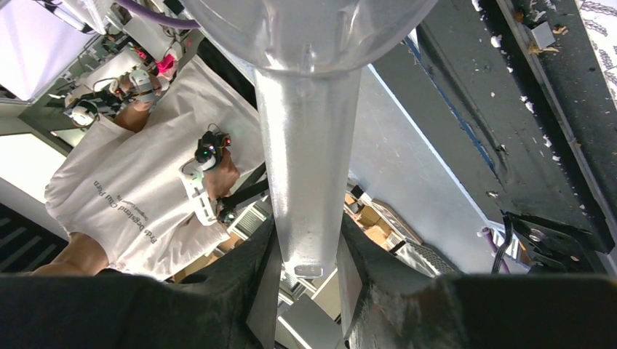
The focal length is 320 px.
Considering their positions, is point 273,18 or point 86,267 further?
point 86,267

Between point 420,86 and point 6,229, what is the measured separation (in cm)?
418.8

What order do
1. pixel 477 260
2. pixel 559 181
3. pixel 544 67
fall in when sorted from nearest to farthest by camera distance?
pixel 544 67, pixel 559 181, pixel 477 260

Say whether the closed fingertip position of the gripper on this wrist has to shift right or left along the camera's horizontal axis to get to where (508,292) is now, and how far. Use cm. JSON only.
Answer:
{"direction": "right", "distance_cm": 2.1}

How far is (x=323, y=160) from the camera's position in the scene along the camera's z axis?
0.084 meters

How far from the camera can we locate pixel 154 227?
0.898 m

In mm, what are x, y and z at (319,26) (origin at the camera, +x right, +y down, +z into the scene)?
(1, -29, 60)

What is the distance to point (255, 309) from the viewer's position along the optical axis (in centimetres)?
6.9

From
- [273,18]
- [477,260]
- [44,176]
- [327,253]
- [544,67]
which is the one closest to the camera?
[273,18]

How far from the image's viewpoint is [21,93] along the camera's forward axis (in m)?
2.572

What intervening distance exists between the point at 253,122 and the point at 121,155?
0.400 meters

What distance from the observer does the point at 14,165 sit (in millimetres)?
3799

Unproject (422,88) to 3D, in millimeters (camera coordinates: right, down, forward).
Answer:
(91, -73, 256)

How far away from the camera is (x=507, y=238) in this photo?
0.344 meters

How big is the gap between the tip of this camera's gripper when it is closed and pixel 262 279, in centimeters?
7.0

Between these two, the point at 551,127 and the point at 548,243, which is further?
the point at 548,243

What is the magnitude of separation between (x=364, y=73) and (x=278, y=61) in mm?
260

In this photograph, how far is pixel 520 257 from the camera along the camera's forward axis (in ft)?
1.187

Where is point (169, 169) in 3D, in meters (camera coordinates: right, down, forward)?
(-0.417, -0.025, 0.919)

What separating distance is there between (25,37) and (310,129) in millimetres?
3363

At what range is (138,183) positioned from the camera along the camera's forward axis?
901 millimetres

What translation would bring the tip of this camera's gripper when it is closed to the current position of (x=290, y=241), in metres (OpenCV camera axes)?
(-0.007, 0.005, -0.035)

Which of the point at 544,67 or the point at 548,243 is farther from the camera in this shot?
the point at 548,243

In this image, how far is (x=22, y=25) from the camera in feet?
7.683

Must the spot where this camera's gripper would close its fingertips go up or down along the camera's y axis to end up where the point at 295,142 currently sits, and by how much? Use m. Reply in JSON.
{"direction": "up", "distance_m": 0.027}

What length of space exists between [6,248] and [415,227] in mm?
3946

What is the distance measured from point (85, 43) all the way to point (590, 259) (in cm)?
328.5
